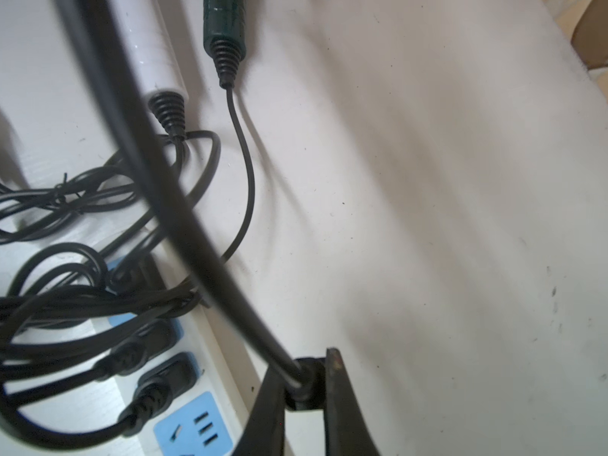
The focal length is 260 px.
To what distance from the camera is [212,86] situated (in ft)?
0.683

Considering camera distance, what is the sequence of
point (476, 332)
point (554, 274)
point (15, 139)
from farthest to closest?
point (554, 274), point (476, 332), point (15, 139)

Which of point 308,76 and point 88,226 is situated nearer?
point 88,226

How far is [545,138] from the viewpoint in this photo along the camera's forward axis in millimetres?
281

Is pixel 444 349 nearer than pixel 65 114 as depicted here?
No

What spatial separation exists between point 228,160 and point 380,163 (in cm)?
13.2

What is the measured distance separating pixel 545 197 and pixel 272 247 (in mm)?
285

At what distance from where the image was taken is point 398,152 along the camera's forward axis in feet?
0.777

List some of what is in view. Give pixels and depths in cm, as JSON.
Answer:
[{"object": "dark green blow dryer", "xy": [224, 24], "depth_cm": 19.3}, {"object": "black plug", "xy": [306, 391], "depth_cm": 7.9}]

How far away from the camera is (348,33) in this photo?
245 millimetres

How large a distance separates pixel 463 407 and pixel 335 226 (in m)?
0.172

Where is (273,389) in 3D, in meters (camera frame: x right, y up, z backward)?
(-0.009, -0.045, -0.076)

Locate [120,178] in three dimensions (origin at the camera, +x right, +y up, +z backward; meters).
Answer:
(-0.132, 0.033, -0.180)

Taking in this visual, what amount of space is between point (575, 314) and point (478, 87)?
0.755 feet

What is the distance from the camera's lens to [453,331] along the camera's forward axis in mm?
222

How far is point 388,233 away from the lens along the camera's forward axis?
0.222 meters

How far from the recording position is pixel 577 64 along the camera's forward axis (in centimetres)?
31.3

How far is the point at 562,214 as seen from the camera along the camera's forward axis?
0.269 meters
